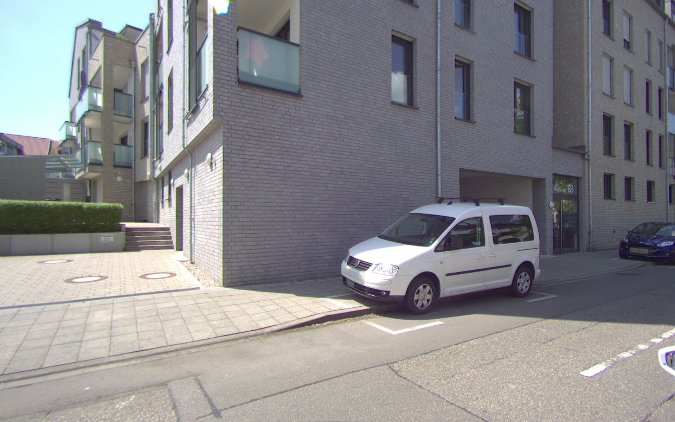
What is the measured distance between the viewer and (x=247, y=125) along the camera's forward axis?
24.0 ft

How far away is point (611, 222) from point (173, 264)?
20344 mm

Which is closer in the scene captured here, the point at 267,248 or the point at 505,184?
the point at 267,248

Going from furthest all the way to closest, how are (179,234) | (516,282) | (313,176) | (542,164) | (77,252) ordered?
(542,164) > (179,234) > (77,252) > (313,176) > (516,282)

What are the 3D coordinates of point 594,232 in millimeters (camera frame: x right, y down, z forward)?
(12209, 877, 16612)

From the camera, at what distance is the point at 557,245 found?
15.2 metres

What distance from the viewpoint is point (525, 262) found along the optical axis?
7.27 m

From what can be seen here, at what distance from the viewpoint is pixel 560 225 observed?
15468 millimetres

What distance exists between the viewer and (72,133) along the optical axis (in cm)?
2470

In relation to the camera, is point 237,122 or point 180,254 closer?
point 237,122

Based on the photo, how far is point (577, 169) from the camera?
16.0 meters

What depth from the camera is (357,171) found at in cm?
892

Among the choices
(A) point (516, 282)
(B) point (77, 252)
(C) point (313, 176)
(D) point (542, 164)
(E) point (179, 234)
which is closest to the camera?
(A) point (516, 282)

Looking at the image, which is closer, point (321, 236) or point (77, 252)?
point (321, 236)

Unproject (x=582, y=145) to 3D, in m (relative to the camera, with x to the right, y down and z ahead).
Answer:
(11.24, -3.05, 16.09)

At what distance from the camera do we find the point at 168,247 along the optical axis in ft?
39.7

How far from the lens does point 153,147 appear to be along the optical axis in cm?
1650

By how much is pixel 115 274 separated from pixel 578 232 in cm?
1809

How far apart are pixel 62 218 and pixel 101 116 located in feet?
30.2

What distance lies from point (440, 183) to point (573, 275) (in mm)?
4323

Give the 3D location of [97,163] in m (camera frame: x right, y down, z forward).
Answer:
(-12.68, -2.50, 18.06)

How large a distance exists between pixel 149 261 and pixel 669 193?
3071 centimetres

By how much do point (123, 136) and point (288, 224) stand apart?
19.2 meters
